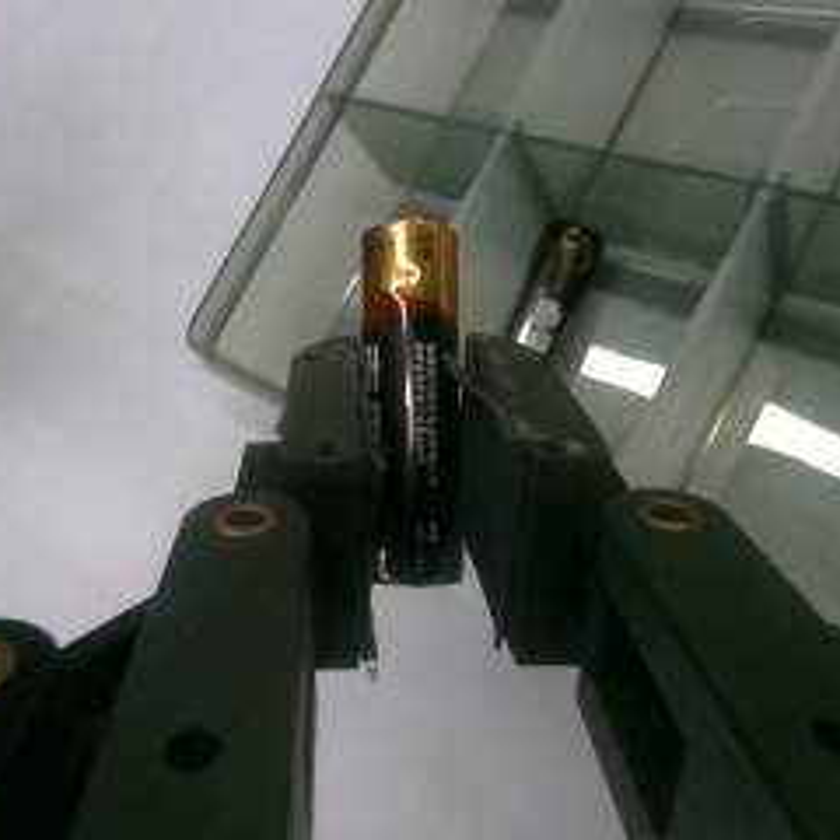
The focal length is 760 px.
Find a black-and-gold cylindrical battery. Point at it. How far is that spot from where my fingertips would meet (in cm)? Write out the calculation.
Where the fingertips would meet: pixel (416, 464), depth ≈ 11.2 cm
Black-and-gold cylindrical battery: pixel (411, 250), depth ≈ 10.1 cm
Ahead = object depth - fingertip depth = 10.1 - 11.2 = -1.1 cm
Right of the fingertips ≈ -0.1 cm
Down from the fingertips ≈ -2.9 cm
Distance = √(ahead² + right² + down²) = √((-1.1)² + (-0.1)² + (-2.9)²) = 3.1 cm
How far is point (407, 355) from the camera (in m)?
0.10
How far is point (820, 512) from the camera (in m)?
0.14
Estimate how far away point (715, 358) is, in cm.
13.3
